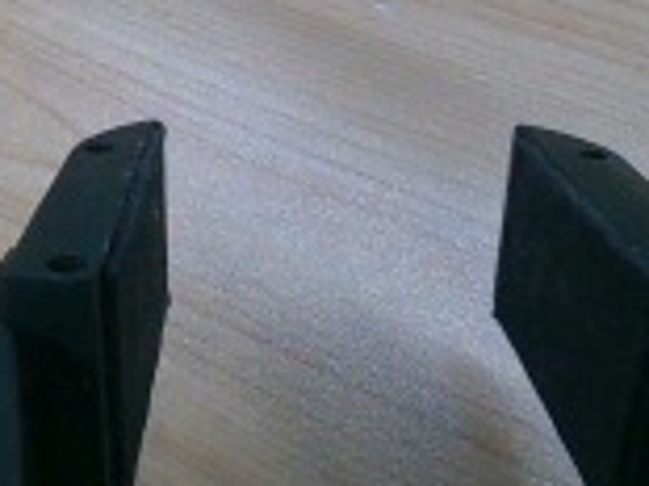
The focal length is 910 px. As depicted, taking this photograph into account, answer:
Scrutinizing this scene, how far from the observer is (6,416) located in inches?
2.44

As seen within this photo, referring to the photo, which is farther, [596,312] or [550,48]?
[550,48]

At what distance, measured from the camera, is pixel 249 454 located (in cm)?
12.1

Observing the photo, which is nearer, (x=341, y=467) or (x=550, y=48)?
(x=341, y=467)

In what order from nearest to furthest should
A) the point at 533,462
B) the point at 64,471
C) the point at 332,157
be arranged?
the point at 64,471 → the point at 533,462 → the point at 332,157

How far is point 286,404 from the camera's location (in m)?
0.124

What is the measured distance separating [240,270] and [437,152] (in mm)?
35

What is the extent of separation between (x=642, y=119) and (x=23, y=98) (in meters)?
0.100

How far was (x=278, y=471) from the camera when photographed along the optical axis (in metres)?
0.120

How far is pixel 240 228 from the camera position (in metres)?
0.136

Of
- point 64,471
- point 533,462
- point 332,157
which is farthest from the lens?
point 332,157

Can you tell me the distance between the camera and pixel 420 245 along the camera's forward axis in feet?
0.437

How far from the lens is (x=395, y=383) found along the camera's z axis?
0.408 feet

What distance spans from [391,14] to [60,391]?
0.324 ft

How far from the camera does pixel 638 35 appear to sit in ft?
0.484

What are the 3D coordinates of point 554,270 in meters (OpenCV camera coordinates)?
(0.022, 0.002, 0.090)

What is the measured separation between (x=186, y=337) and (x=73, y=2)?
0.069 metres

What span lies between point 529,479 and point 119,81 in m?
0.088

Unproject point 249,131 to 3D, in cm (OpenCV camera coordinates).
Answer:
(-1.2, -1.8, 14.4)

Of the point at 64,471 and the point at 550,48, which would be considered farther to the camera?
the point at 550,48

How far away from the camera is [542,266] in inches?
3.68

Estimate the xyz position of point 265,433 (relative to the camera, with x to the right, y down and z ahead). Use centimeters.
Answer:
(-0.8, 2.5, 12.2)

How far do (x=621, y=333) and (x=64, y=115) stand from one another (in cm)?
10.2
